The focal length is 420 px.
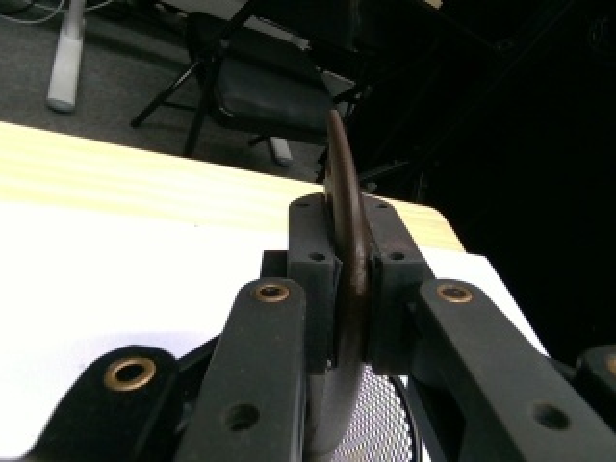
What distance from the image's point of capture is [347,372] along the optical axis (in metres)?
0.09

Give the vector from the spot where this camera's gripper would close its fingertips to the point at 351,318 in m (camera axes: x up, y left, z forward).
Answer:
(-0.016, 0.001, -0.025)

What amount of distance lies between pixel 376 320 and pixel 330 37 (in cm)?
90.3

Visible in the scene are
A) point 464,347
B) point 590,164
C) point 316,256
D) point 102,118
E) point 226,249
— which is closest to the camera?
point 464,347

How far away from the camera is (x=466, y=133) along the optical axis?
51.95 inches

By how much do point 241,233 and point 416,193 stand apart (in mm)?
1210

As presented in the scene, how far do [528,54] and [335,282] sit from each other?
4.256 feet

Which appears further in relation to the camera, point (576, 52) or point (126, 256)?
point (576, 52)

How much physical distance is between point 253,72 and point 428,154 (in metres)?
0.64

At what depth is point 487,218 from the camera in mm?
1286

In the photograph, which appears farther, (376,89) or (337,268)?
(376,89)

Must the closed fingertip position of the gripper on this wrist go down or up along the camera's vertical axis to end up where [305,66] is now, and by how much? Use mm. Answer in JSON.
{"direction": "up", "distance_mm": 466}

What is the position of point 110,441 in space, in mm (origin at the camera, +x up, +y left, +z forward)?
(-25, 23, 48)

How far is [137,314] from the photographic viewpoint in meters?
0.26

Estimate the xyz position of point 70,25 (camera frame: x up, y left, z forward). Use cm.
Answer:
(63.8, 73.9, 129.4)

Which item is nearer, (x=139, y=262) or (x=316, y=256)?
(x=316, y=256)

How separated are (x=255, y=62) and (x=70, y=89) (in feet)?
1.89

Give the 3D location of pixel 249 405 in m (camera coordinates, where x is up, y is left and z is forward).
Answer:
(-0.022, 0.007, 0.052)

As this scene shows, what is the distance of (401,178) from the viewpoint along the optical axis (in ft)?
4.71

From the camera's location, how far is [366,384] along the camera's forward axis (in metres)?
0.21

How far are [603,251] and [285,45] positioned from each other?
100.6 cm

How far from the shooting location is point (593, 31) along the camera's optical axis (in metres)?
1.07

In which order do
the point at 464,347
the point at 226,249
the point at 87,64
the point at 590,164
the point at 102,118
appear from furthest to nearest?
the point at 87,64 → the point at 102,118 → the point at 590,164 → the point at 226,249 → the point at 464,347

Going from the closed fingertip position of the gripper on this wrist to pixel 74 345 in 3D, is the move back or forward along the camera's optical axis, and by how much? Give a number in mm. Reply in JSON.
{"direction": "forward", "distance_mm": 119}

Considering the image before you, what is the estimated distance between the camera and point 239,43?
1.05 metres

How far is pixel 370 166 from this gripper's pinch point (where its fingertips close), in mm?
1427

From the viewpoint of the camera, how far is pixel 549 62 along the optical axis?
1.15 metres
